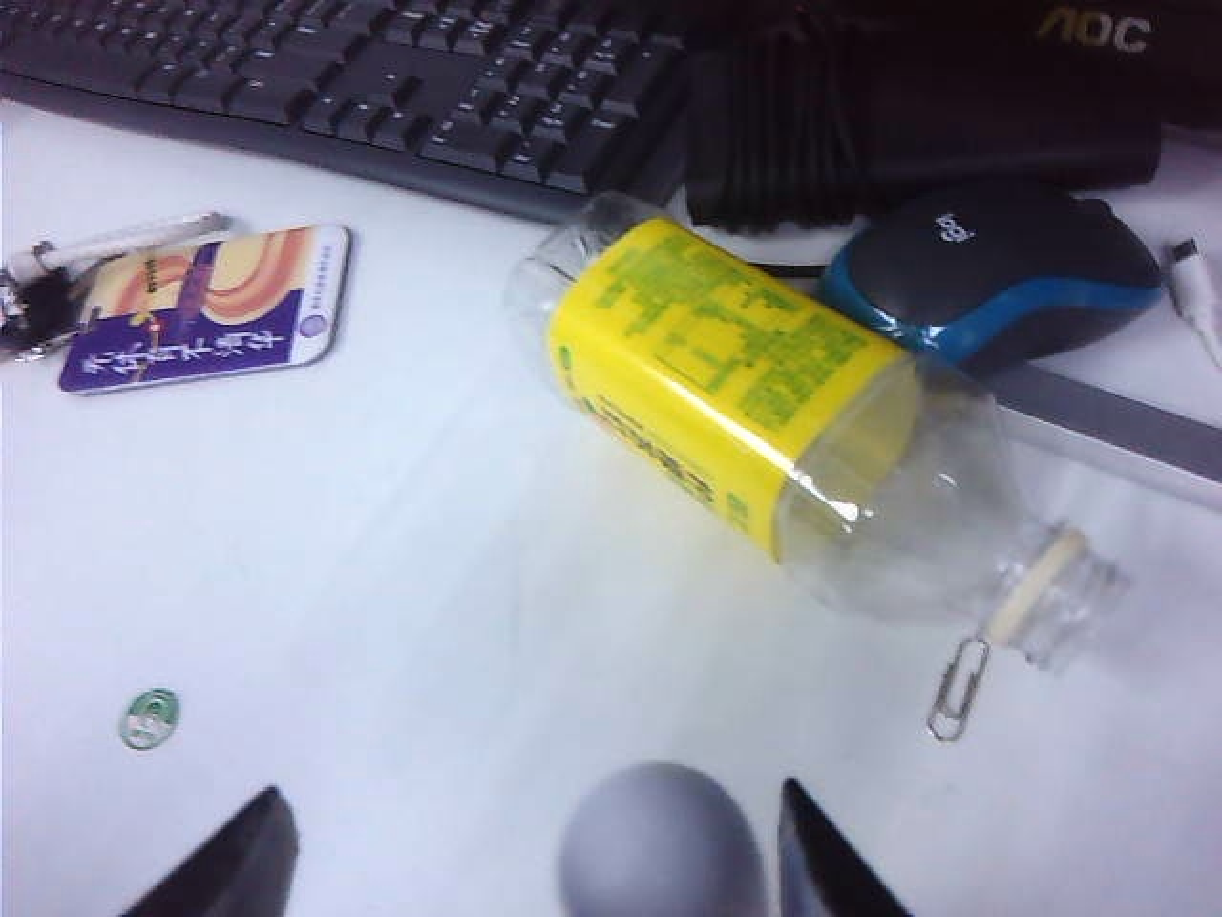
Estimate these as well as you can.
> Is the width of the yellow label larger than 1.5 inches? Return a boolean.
true
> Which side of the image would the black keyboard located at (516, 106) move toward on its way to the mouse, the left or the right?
right
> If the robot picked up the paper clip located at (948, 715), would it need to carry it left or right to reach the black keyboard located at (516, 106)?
left
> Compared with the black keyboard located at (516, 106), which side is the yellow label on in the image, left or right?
right
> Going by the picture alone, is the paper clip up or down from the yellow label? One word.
down
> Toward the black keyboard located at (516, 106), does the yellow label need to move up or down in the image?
up
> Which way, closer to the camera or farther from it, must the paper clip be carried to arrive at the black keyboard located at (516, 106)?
farther
